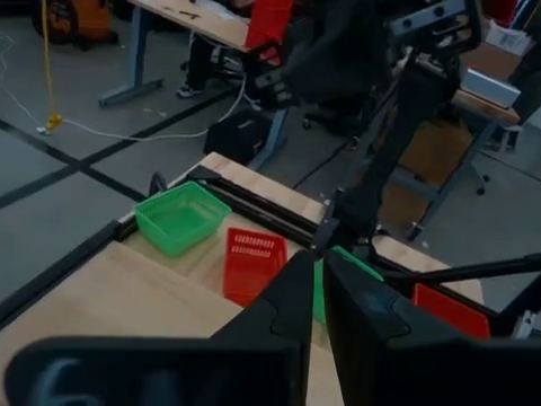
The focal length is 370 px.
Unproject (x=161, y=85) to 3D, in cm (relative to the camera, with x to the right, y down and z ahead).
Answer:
(-96.9, -105.4, 332.2)

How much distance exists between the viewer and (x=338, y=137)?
3.575 meters

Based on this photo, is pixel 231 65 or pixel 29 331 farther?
pixel 231 65

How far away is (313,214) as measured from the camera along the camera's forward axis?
0.889 metres

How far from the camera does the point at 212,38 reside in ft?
7.457

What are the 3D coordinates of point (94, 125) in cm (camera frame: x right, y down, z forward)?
(-118.5, -52.0, 251.7)

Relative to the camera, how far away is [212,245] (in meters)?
0.714

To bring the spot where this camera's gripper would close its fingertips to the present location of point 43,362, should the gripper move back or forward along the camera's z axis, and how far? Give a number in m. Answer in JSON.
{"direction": "back", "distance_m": 0.075}

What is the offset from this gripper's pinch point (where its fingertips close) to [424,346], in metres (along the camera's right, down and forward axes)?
(0.007, 0.002, -0.055)

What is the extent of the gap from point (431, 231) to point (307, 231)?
2.121 m

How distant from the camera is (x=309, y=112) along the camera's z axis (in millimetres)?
3617

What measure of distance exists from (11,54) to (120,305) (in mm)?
3429

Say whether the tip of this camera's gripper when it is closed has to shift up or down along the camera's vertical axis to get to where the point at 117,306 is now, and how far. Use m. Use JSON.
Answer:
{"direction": "down", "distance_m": 0.091}

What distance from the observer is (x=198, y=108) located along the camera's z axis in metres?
3.179

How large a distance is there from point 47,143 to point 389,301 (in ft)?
8.430

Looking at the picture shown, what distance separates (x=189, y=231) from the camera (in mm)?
719

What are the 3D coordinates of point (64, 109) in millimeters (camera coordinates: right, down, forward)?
(-1410, -638, 2572)

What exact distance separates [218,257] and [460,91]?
2063mm

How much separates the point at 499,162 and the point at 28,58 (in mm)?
4956

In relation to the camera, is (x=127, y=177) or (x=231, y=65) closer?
(x=127, y=177)

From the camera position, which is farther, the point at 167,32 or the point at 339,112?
the point at 167,32

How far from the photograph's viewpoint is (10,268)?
4.945ft

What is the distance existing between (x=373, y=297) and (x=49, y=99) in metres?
3.071

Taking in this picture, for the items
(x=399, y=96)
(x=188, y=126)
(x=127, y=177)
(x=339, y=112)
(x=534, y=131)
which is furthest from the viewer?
(x=534, y=131)

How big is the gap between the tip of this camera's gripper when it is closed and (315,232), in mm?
715

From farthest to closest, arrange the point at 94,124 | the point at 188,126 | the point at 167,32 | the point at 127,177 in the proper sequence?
the point at 167,32, the point at 188,126, the point at 94,124, the point at 127,177

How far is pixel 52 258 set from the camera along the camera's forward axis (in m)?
1.598
